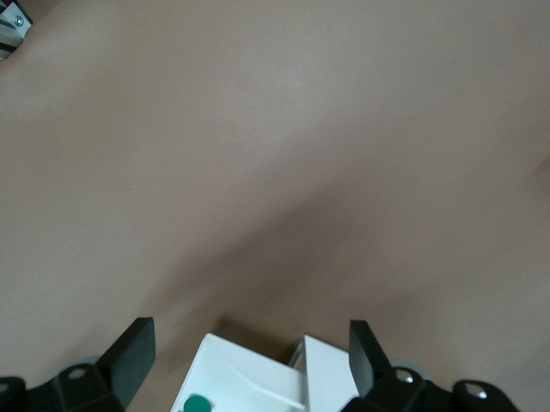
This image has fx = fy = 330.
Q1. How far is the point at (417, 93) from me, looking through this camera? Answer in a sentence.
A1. It's about 429 mm away.

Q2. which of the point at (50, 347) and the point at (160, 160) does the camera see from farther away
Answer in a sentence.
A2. The point at (50, 347) sits farther back.

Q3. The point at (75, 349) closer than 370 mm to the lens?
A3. No.

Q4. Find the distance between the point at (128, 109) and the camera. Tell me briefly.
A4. 448 mm, roughly.

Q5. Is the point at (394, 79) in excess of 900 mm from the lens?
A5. No.

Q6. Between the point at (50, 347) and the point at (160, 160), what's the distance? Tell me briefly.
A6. roughly 365 mm

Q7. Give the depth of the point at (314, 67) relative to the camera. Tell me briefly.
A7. Roughly 427 mm.

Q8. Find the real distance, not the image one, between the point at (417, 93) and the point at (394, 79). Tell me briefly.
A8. About 35 mm, straight-line.

